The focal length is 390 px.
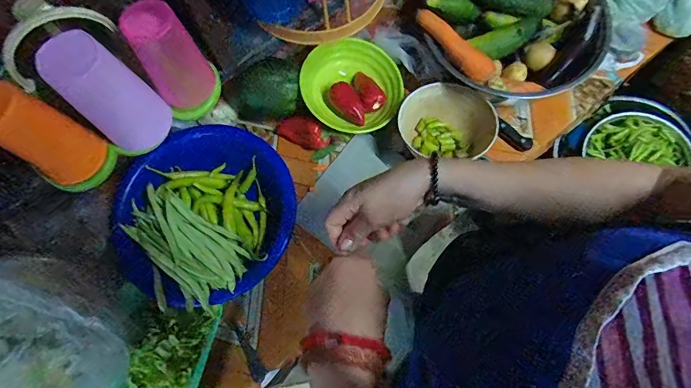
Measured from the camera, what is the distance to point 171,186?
59.0 centimetres

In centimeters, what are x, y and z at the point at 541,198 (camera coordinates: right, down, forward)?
(18.5, 0.5, 36.8)

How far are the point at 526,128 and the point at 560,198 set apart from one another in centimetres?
35.0

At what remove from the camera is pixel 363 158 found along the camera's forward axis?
669mm

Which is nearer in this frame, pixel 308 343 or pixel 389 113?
pixel 308 343

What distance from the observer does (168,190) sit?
588 mm

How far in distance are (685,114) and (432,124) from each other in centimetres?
54.8

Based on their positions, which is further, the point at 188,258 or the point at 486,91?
the point at 486,91

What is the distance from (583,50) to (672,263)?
0.562 m

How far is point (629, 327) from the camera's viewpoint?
18.6 centimetres

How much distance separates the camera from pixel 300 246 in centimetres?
62.6

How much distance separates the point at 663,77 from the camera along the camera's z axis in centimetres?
76.5

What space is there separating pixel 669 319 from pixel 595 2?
0.603 meters

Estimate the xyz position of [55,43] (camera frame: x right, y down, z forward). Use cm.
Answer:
(-27.1, -14.0, 36.2)

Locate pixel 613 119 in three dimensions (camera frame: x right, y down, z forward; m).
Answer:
(0.542, -0.150, 0.786)

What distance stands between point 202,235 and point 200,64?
0.793 feet

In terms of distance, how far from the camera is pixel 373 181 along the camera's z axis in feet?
1.346

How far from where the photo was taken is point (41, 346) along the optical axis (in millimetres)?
463

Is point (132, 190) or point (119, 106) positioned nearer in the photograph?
point (119, 106)

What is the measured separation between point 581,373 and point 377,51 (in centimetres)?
58.0

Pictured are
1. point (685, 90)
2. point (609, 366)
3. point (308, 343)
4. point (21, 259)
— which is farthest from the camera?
point (685, 90)

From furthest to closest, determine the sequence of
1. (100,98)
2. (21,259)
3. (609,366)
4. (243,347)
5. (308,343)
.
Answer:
(243,347) → (21,259) → (100,98) → (308,343) → (609,366)

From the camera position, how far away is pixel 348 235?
0.435 m
